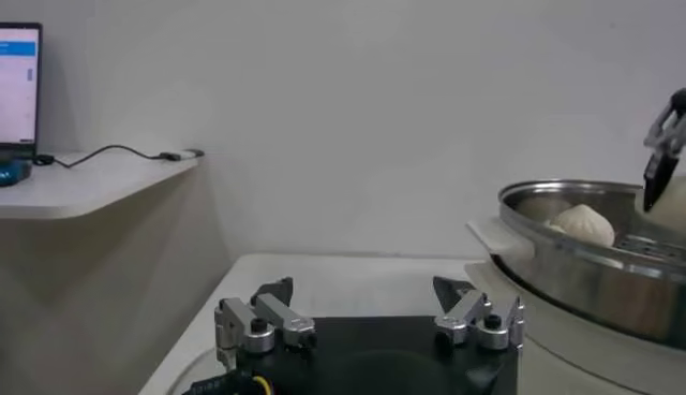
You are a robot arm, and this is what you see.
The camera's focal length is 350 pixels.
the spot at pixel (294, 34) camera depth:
65cm
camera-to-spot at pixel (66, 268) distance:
81cm
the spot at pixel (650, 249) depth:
47cm
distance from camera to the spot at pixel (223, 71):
68cm
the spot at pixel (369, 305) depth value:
59cm
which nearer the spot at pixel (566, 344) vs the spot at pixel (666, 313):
the spot at pixel (666, 313)
